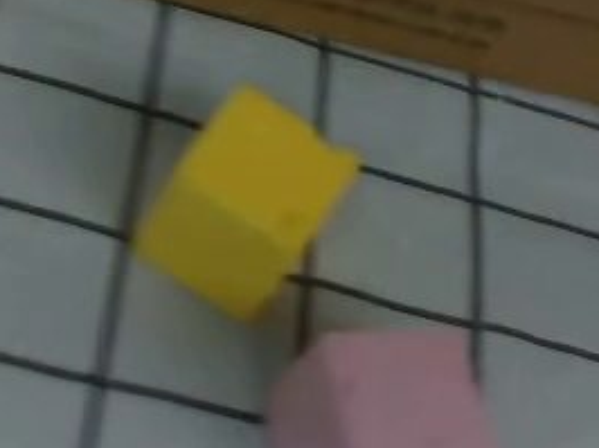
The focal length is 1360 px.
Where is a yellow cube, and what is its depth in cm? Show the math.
Position in the image: (246, 201)
Endpoints: (189, 287), (300, 118)
Span in the image = sqrt((300 - 189)^2 + (287 - 118)^2) = 202 px
Real span ≈ 5.0 cm
Distance from the camera = focal length * real span / span in the image = 1360 * 5.0 / 202 = 33.7 cm
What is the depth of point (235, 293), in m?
0.332
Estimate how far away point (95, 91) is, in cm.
36.4
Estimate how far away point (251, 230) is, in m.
0.313
